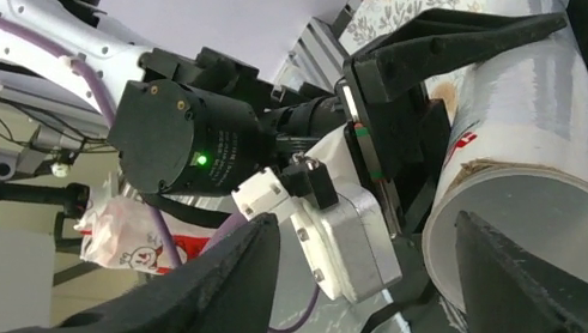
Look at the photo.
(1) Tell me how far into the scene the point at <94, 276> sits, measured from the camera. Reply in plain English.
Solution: Close to 305.2 centimeters.
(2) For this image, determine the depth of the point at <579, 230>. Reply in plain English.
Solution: Approximately 16.4 centimeters.
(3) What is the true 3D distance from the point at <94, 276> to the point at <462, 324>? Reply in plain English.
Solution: I get 291.0 centimeters.
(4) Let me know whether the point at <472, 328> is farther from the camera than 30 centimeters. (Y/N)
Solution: N
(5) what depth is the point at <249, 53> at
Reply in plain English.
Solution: 87.5 centimeters from the camera.
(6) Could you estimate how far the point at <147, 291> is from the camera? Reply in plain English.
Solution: Roughly 9.3 centimeters.
